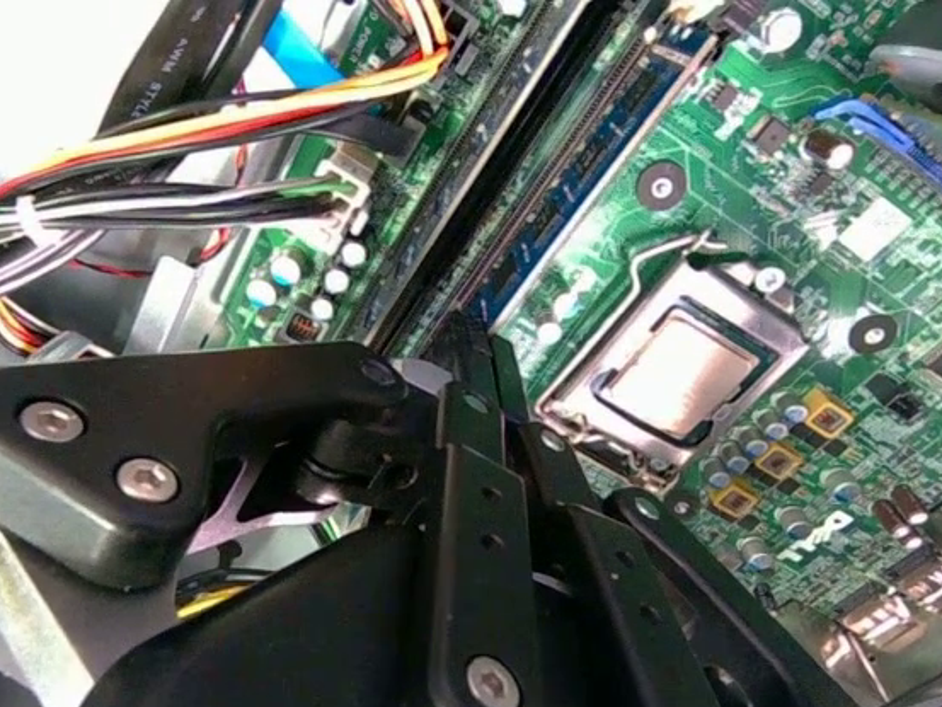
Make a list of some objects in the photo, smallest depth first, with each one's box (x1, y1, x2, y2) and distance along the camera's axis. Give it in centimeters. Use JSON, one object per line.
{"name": "black ribbon cable", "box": [203, 0, 283, 97], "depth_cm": 11.2}
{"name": "blue cable", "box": [264, 10, 344, 90], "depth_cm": 11.8}

